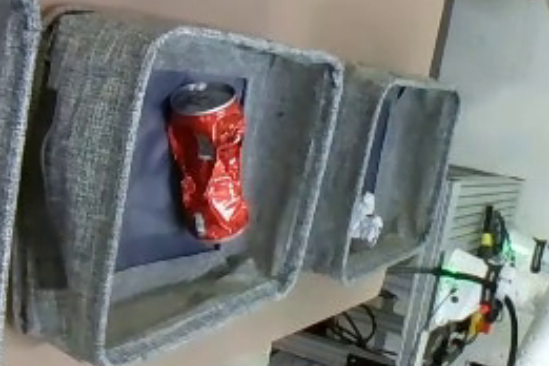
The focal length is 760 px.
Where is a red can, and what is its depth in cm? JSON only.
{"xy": [207, 125], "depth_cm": 55.3}
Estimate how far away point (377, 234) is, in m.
0.961
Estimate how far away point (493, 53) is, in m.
3.683
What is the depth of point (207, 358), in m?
0.727
